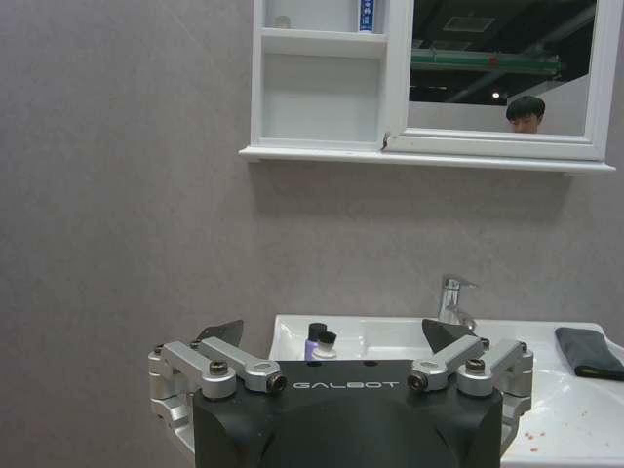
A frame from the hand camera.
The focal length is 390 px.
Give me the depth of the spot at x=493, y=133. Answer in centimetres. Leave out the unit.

78

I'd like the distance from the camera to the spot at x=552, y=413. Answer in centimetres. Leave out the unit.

72

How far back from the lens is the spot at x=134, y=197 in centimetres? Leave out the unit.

87

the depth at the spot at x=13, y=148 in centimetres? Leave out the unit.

85

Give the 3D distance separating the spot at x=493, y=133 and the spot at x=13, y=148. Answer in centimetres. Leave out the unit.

105

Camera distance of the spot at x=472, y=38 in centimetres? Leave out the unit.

79

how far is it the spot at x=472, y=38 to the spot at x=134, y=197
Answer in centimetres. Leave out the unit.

82

